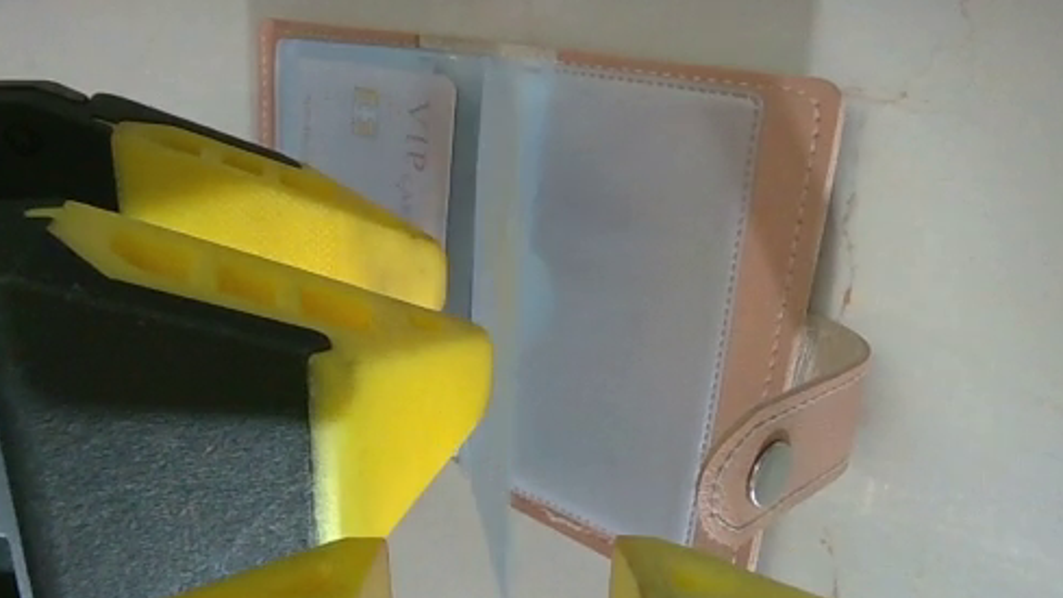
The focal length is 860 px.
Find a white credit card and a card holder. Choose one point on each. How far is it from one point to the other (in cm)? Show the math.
White credit card: at (374, 127), depth ≈ 19.9 cm
Card holder: at (640, 203), depth ≈ 17.2 cm
Gap across the image ≈ 6.0 cm
Depth gap = 19.9 - 17.2 = 2.7 cm
Straight-line distance = sqrt(gap across the image^2 + depth gap^2) = sqrt(6.0^2 + 2.7^2) = 6.6 cm
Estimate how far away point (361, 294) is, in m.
0.12
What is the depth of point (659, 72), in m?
0.16
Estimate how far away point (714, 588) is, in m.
0.08
